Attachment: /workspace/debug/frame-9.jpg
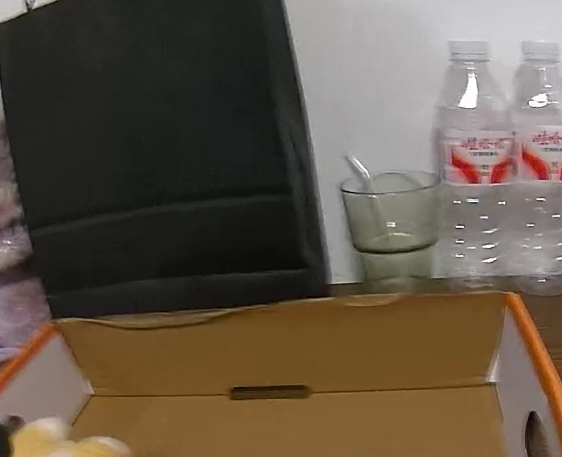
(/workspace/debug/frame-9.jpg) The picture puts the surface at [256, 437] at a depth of 303 millimetres.
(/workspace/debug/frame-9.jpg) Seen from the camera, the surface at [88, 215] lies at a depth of 417 millimetres.
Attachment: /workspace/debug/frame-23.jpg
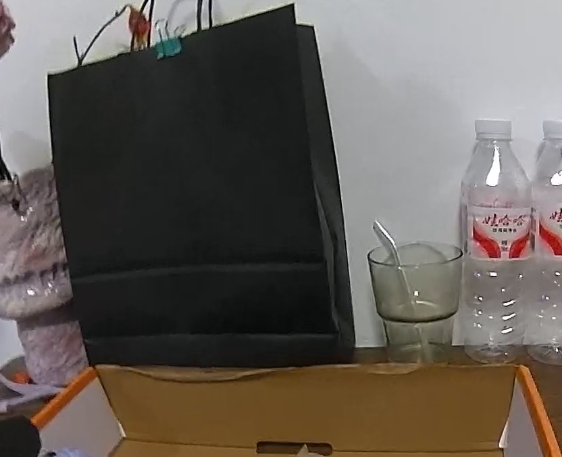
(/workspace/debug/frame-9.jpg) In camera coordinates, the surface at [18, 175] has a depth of 415 millimetres.
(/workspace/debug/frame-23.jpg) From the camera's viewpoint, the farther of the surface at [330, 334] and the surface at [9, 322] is the surface at [9, 322].
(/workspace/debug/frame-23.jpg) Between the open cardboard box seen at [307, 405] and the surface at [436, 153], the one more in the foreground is the open cardboard box seen at [307, 405].
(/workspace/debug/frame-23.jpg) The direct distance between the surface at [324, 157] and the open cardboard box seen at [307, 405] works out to 203 millimetres.
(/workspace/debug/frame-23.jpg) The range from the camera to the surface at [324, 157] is 423 millimetres.
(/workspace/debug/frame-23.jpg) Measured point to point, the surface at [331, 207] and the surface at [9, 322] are 530 millimetres apart.
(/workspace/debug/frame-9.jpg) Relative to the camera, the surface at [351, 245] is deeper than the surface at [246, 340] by 142 millimetres.
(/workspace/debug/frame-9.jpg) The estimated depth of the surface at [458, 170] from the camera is 400 millimetres.
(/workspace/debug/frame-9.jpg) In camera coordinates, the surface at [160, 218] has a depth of 403 millimetres.
